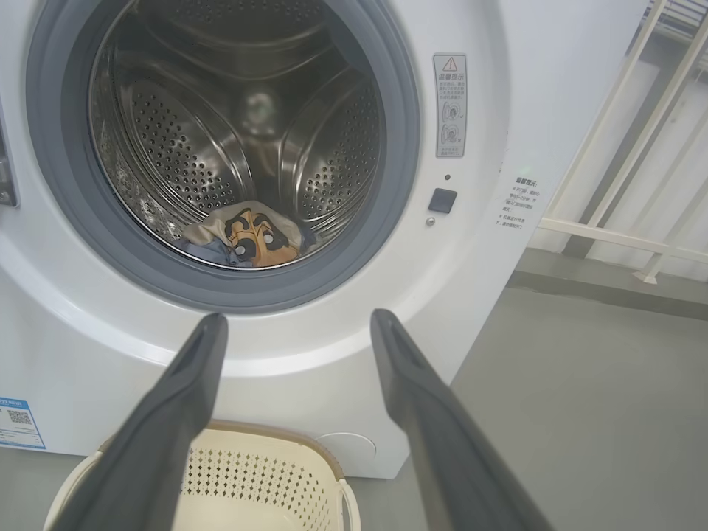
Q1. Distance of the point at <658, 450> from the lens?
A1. 76.0 cm

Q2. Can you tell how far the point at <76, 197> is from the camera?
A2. 27.9 cm

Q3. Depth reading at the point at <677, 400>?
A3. 92.1 cm

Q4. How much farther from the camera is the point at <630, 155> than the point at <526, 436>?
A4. 56.5 cm

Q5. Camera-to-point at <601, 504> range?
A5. 61.9 cm

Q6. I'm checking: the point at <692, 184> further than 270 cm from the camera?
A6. nope

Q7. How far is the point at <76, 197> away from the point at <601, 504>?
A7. 85.5 cm

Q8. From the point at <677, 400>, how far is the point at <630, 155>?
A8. 79.1 cm

